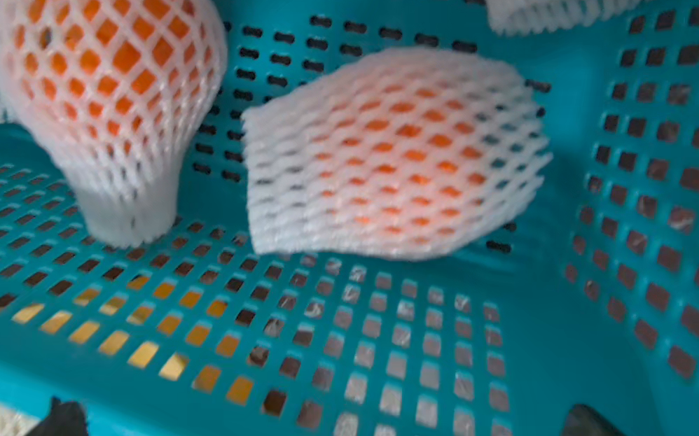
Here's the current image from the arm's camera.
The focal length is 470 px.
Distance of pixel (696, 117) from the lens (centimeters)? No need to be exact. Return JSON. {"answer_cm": 14}
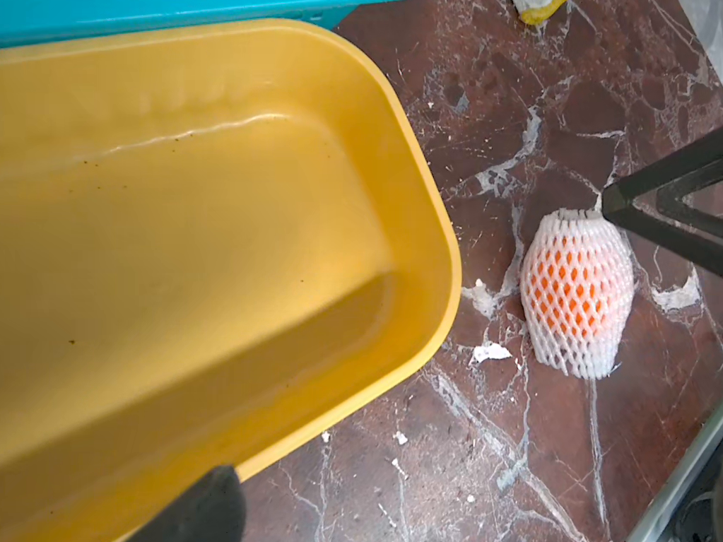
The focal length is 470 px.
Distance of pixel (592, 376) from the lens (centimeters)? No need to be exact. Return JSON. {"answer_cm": 31}
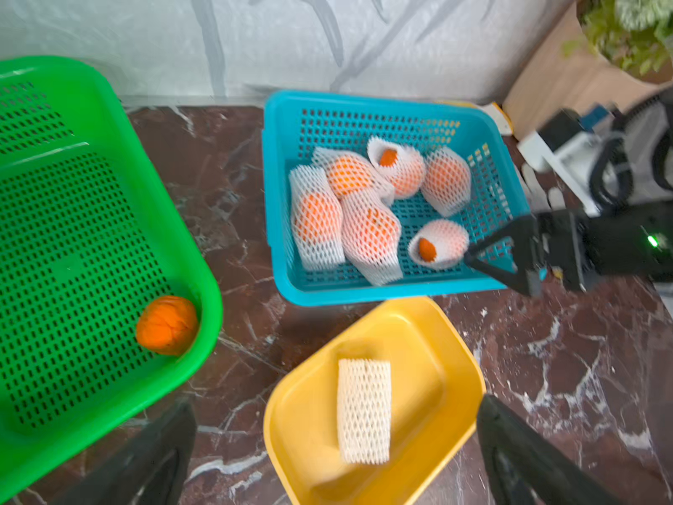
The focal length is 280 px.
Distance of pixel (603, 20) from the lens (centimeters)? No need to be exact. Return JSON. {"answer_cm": 41}
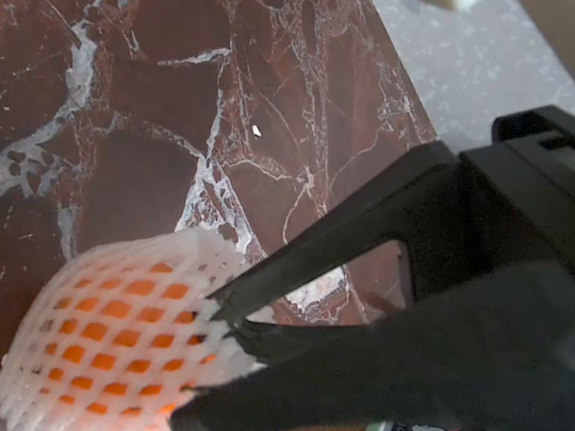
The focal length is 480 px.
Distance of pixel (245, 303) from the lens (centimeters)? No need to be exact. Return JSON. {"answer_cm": 14}
